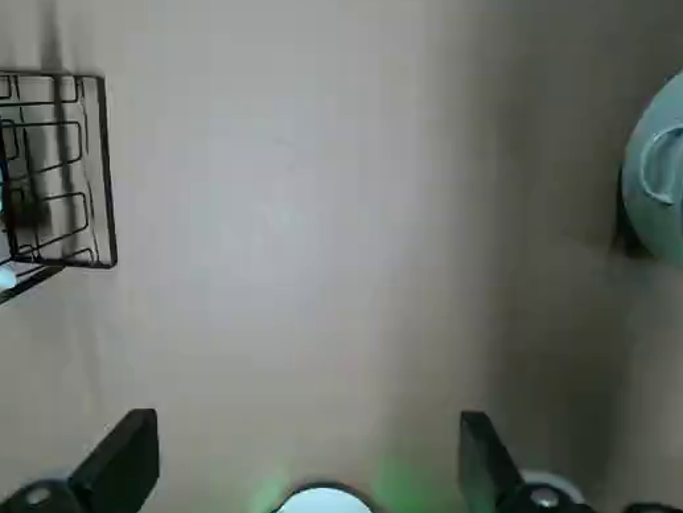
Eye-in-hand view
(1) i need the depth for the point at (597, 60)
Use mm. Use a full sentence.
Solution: The point at (597, 60) lies at roughly 539 millimetres from the camera.
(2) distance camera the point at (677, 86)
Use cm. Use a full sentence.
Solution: The point at (677, 86) is at a depth of 51 centimetres.
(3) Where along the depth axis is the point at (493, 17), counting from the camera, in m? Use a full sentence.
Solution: The distance between the lens and the point at (493, 17) is 0.53 metres.
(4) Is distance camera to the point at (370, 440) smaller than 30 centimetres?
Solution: no
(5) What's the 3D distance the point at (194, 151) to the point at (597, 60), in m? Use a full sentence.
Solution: The direct distance between the point at (194, 151) and the point at (597, 60) works out to 0.45 metres.
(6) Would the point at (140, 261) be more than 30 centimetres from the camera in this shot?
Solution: yes
